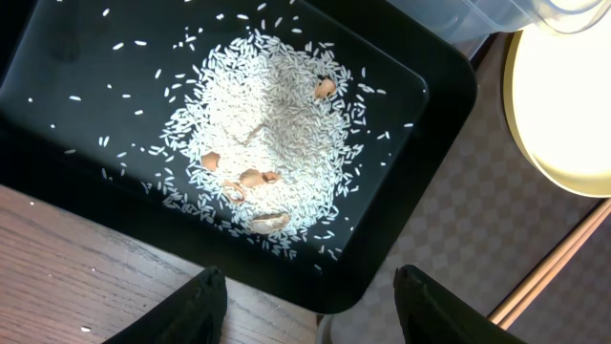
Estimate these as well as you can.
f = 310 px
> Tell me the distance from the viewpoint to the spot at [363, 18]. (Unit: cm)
19.6 centimetres.
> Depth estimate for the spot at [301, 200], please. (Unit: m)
0.224 metres.
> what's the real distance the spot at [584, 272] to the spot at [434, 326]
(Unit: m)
0.311 metres.
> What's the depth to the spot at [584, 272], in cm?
27.8 centimetres.
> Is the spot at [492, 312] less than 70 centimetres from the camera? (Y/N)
Y.
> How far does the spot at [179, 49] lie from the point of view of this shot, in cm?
19.6 centimetres.
